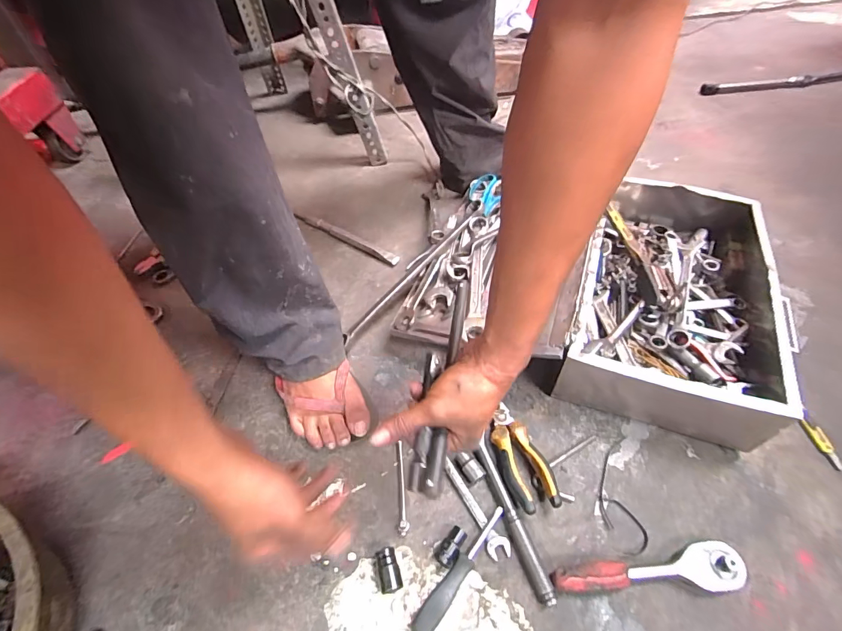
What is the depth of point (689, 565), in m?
0.427
